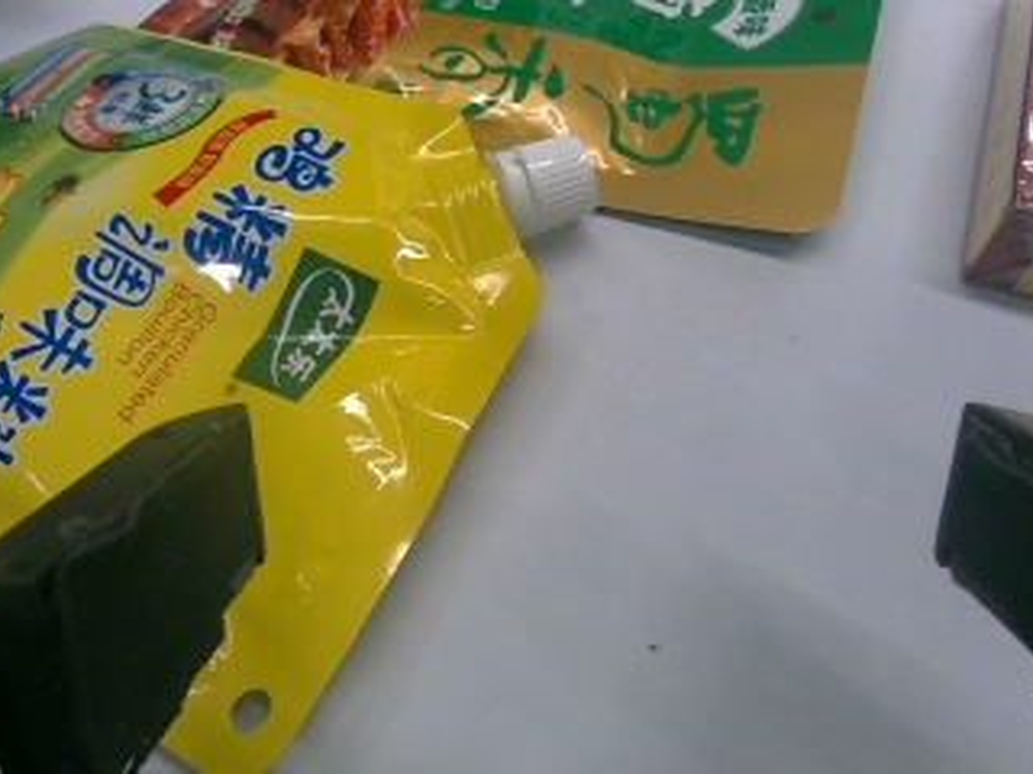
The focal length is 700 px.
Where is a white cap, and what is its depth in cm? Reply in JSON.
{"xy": [547, 175], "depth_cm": 16.2}
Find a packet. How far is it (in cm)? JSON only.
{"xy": [179, 230], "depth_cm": 15.7}
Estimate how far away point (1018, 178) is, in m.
0.146
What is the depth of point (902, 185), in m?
0.178
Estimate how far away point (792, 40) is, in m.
0.196
